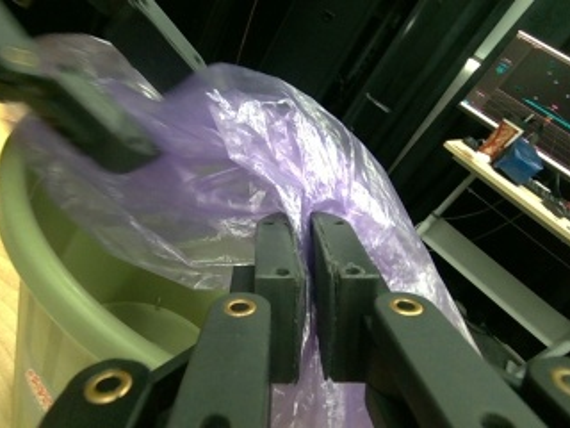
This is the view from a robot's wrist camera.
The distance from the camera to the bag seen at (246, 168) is 4.9 in.
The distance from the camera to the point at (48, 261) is 4.4 in.
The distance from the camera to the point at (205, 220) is 5.0 in.
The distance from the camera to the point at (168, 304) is 11.1 in.
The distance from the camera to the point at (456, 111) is 74.2 in.
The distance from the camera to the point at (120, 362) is 2.2 in.
